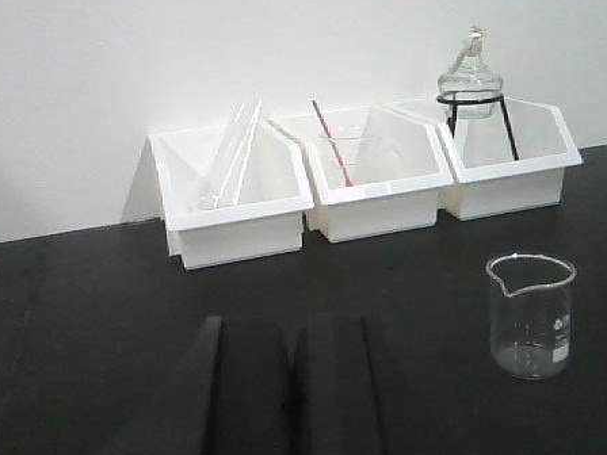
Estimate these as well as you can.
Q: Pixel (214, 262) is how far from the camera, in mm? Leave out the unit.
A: 708
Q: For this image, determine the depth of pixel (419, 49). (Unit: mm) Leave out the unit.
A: 920
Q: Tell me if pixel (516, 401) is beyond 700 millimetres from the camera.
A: No.
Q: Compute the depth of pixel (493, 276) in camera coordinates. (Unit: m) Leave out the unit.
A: 0.461
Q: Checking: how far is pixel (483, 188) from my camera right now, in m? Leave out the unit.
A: 0.761
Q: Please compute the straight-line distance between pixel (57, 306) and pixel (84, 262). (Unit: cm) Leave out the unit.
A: 10.9
